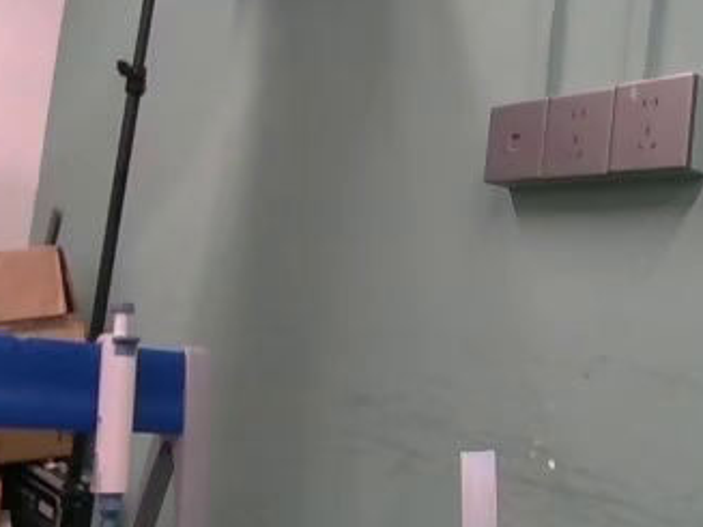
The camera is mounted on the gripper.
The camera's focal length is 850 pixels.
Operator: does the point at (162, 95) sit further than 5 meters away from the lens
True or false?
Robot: False
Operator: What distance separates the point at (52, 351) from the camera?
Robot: About 66.1 centimeters
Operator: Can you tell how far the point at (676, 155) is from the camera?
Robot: About 73.1 centimeters
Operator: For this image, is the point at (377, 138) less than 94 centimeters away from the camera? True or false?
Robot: False
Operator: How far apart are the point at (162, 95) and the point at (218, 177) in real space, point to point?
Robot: About 39.5 centimeters
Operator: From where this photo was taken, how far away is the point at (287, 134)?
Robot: About 141.0 centimeters
